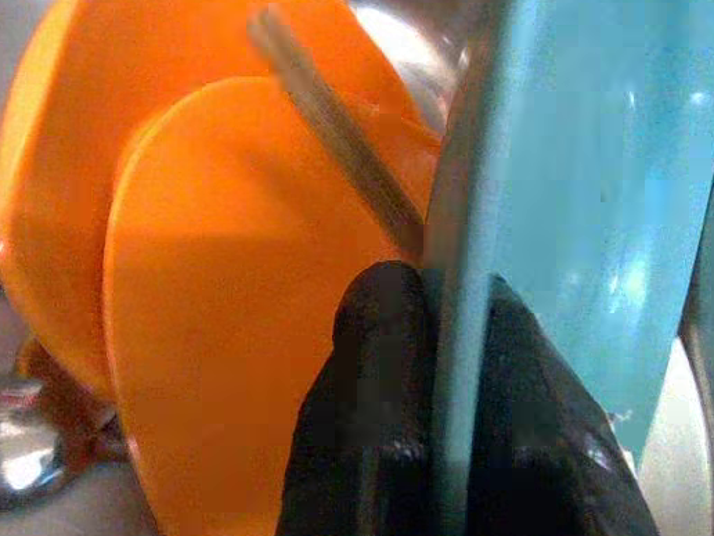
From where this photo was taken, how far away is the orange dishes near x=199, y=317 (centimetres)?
17.6 cm
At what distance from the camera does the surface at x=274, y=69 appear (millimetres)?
219 mm
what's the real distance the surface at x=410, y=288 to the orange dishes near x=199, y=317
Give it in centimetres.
11.2 cm
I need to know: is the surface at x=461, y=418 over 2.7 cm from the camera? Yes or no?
Yes
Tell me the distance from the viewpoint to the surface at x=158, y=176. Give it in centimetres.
18.0 cm
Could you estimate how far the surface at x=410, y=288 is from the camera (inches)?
3.1 in
